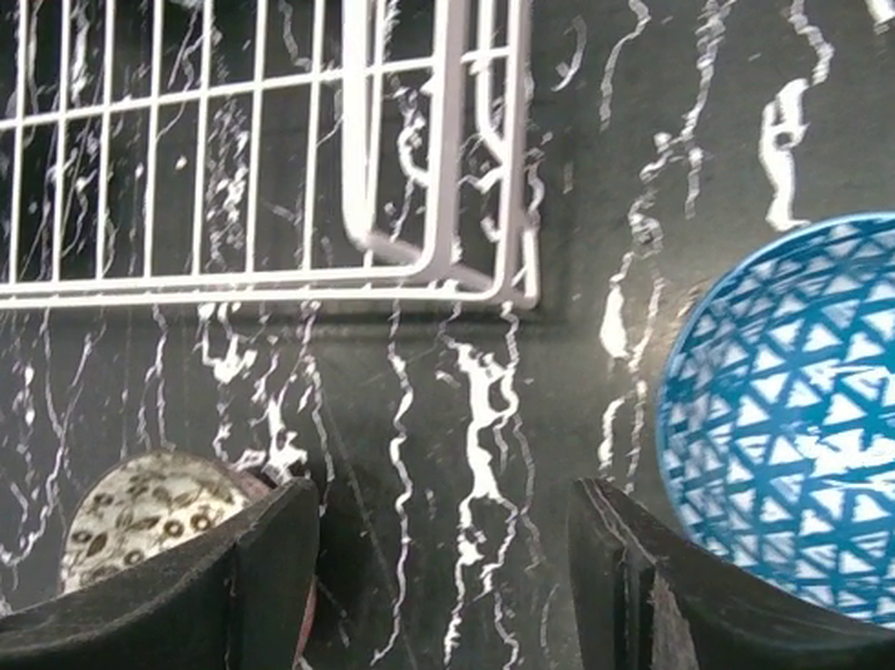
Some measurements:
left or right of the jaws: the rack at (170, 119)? left
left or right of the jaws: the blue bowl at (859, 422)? right
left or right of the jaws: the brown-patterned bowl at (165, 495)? left
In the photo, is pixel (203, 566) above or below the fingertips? below
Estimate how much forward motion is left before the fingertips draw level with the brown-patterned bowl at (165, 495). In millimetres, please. 93
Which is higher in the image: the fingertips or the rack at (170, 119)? the rack at (170, 119)
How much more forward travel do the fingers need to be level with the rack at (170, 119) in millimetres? 252
